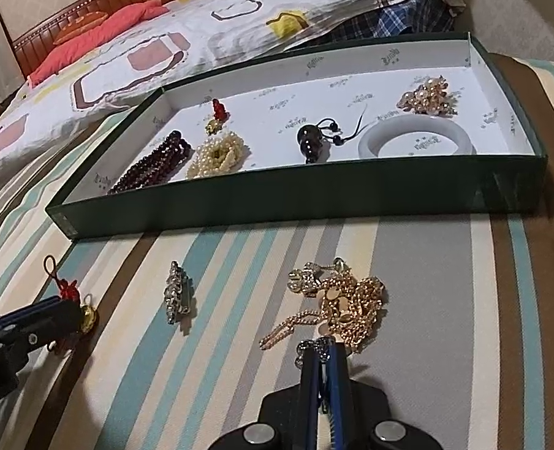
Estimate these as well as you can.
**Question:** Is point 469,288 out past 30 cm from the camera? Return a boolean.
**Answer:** false

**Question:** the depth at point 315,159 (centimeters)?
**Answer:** 23.3

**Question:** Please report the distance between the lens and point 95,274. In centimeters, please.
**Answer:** 22.6

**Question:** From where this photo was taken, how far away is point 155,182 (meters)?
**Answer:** 0.278

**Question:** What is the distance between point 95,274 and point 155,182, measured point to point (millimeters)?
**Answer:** 87

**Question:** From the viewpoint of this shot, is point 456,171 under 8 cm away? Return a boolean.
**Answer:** false

